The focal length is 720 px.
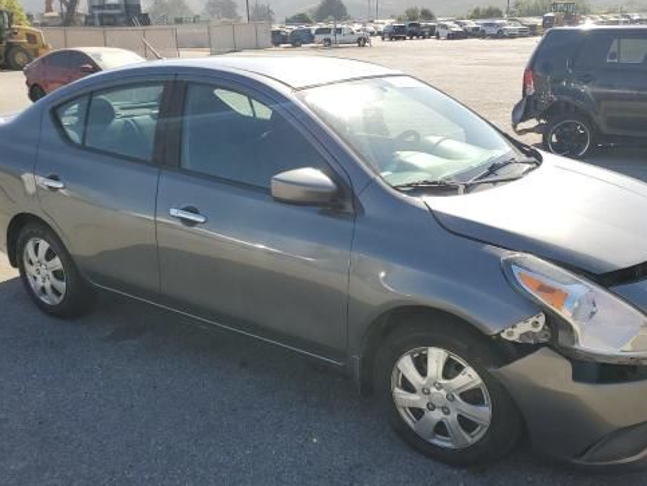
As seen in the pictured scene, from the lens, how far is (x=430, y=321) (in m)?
2.92

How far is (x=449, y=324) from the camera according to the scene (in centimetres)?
287

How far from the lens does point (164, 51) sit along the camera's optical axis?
46.4 meters

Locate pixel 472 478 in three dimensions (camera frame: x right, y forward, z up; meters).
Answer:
(0.62, 2.96, -0.98)

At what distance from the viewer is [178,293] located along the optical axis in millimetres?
3800

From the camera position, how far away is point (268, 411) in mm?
3537

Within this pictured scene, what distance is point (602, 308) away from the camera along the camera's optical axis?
2622mm

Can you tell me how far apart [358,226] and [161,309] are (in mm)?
1422

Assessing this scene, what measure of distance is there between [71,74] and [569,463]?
16191 mm

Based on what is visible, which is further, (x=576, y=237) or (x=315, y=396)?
(x=315, y=396)

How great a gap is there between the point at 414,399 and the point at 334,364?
1.42ft

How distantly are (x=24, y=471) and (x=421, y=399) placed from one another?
1.73m

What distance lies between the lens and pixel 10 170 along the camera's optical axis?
4.55 metres

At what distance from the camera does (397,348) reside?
119 inches

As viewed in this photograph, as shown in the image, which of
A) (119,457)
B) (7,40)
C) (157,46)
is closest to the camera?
(119,457)

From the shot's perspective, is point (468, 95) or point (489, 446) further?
point (468, 95)

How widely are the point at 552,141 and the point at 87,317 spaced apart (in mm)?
7098

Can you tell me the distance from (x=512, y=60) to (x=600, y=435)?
1186 inches

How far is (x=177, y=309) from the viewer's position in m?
3.87

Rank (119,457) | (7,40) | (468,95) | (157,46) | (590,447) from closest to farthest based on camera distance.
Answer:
(590,447) → (119,457) → (468,95) → (7,40) → (157,46)

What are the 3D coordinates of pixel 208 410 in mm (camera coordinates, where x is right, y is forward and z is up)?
(-569, 3563, -828)

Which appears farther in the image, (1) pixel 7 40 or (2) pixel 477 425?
(1) pixel 7 40

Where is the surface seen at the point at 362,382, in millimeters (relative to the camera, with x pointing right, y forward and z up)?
(177, 3263, -633)
